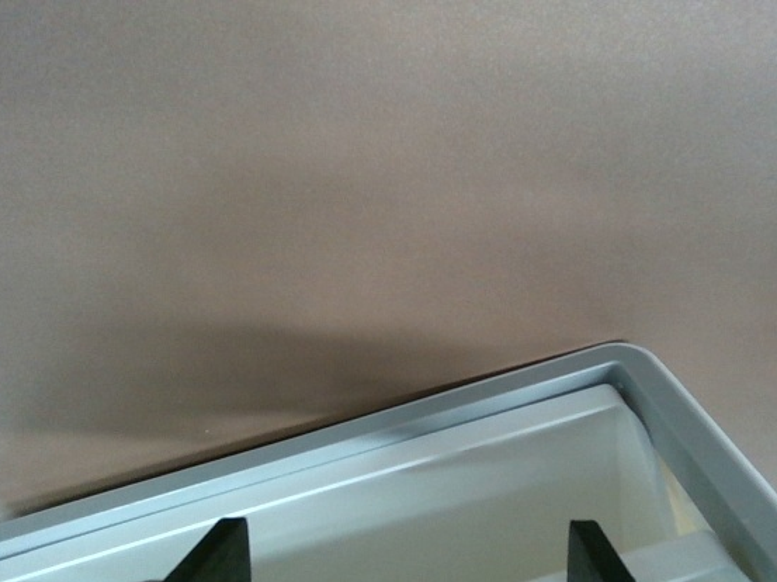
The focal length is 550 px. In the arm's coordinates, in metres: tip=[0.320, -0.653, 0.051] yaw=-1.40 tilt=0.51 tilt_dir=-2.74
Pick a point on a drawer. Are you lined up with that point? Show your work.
Drawer: pixel (453, 478)
Going straight down, the gripper lands at: (410, 549)
Error right in the picture ≈ 0.018 m
Error up in the picture ≈ -0.011 m (as if seen from straight overhead; perspective puts the point's pixel above the landing spot)
Picture right, in the arm's axes = (cos(yaw), sin(yaw)) = (cos(-1.40), sin(-1.40)) = (0.170, -0.985)
Picture up, in the arm's axes = (-sin(yaw), cos(yaw)) = (0.985, 0.170)
Move = error right × picture right + error up × picture up = 0.018 × (0.170, -0.985) + (-0.011) × (0.985, 0.170) = (-0.008, -0.020) m
Goal = tip + move = (0.320, -0.653) + (-0.008, -0.020) = (0.312, -0.673) m
Distance to move = √((-0.008)² + (-0.020)²) = 0.022 m
Lined up (within 0.02 m)? 0.022 ≥ 0.02, so no
